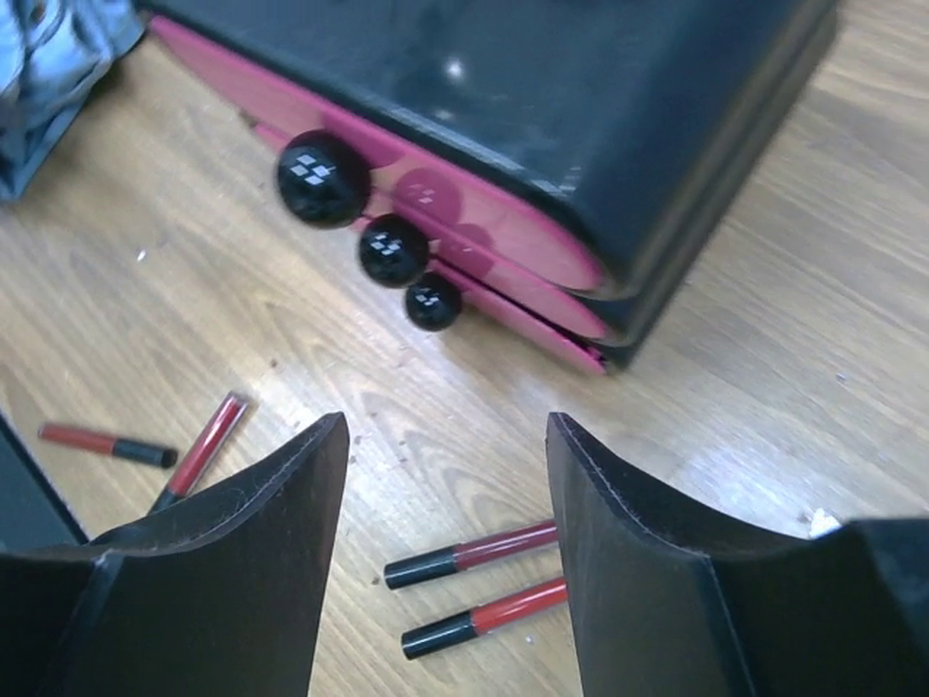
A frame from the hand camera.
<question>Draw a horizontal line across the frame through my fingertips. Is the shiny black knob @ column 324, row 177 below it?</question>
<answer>No</answer>
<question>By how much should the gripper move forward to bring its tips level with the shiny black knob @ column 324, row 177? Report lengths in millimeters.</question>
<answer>69mm</answer>
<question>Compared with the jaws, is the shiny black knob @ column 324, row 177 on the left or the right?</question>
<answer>Left</answer>
